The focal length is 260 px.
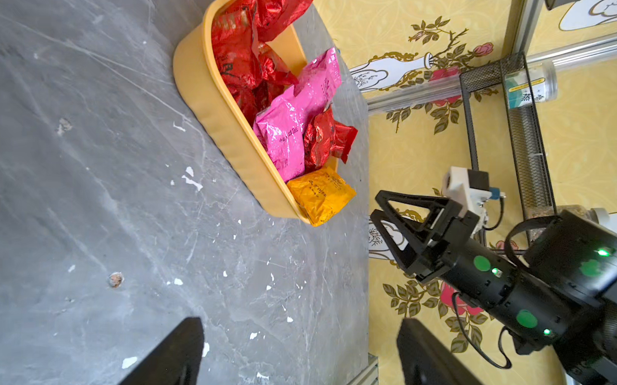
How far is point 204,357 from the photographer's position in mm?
242

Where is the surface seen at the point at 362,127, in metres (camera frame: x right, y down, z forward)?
(0.164, -0.185, 0.782)

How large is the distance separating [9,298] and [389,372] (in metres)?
0.797

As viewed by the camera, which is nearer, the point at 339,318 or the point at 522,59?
the point at 339,318

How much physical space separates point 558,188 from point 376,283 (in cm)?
49.1

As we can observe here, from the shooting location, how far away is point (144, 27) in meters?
0.210

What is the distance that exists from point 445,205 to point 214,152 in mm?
262

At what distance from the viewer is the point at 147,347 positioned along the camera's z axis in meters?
0.196

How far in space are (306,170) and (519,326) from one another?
0.265 meters

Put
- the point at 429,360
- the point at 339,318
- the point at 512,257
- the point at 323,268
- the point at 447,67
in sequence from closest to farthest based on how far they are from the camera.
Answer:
the point at 429,360
the point at 512,257
the point at 323,268
the point at 339,318
the point at 447,67

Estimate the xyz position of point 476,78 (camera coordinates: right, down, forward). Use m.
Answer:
(0.452, -0.291, 0.709)

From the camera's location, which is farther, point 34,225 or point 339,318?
point 339,318

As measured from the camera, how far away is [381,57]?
715 mm

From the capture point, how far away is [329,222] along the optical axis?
1.689 ft

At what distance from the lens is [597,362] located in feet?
0.750

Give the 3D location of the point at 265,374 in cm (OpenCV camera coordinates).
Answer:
(-5.4, 21.1, 31.6)

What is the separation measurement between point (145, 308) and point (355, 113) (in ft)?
2.167

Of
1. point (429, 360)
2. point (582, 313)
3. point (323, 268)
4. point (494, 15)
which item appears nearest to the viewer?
point (429, 360)

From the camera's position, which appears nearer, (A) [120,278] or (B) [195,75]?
(A) [120,278]

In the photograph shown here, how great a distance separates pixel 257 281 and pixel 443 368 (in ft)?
0.886

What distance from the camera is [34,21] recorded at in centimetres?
15.0

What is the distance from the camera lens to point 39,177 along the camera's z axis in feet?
0.484

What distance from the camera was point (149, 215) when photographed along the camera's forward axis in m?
0.205
